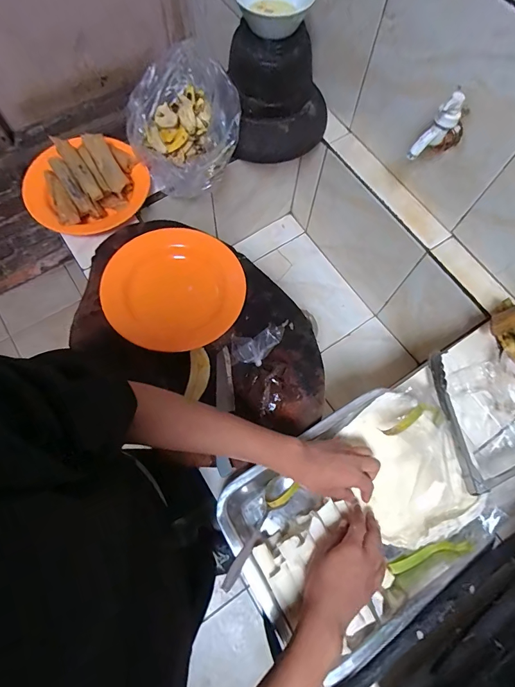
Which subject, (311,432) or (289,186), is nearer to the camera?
(311,432)

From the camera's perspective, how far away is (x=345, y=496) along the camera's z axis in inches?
19.60

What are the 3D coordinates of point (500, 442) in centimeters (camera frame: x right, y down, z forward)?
(35.8, 14.6, 54.7)

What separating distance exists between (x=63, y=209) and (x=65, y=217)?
2.8cm

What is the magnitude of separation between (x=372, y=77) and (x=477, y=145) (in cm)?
23.7

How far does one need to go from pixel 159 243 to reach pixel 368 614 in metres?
0.58

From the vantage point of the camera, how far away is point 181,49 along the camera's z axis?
26.20 inches

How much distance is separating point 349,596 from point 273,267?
73.7 centimetres

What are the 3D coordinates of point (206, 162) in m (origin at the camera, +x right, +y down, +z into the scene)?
(-0.087, -0.309, 0.633)

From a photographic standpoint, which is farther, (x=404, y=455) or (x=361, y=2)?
(x=361, y=2)

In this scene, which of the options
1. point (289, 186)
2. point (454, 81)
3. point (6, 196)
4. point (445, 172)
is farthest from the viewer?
point (6, 196)

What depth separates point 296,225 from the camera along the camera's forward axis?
1.01m

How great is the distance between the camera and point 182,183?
0.66m

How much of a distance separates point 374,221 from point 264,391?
1.646ft

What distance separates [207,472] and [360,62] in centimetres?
74.1

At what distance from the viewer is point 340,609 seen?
0.39 meters

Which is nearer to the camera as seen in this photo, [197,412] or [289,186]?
[197,412]

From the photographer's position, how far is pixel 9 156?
1057 mm

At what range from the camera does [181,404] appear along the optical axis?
398mm

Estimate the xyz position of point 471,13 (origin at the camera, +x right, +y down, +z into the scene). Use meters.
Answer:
(0.271, -0.418, 0.469)

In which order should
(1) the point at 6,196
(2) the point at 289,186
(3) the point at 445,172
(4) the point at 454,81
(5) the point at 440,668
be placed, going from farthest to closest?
(1) the point at 6,196
(2) the point at 289,186
(3) the point at 445,172
(4) the point at 454,81
(5) the point at 440,668

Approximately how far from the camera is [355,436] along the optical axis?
1.757ft

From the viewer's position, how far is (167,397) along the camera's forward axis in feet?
1.29
